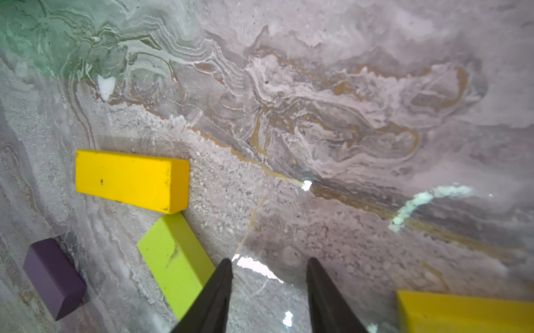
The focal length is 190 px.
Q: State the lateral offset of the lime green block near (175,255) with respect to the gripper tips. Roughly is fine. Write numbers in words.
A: five centimetres left
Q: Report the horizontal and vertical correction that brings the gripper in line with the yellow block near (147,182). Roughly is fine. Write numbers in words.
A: seven centimetres left, then three centimetres up
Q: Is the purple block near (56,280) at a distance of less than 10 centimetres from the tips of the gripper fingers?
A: no
